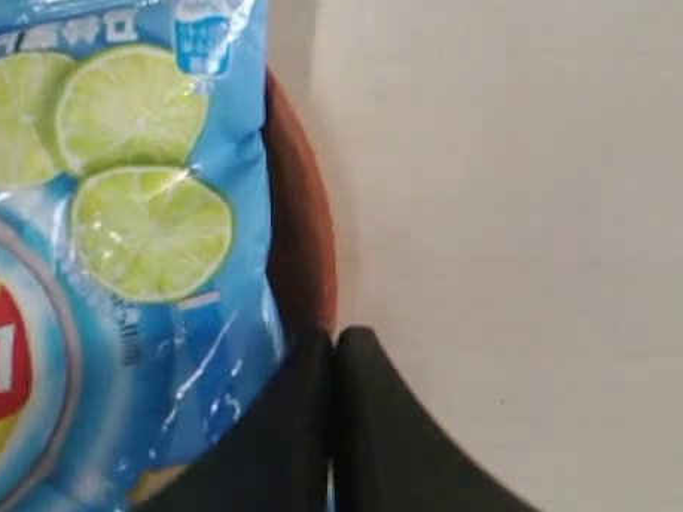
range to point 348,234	165 mm.
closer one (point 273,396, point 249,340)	Point 273,396.
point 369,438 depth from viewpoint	84 mm.
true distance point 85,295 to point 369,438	53 mm.
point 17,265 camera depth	110 mm.
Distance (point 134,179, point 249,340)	32 mm.
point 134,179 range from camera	113 mm.
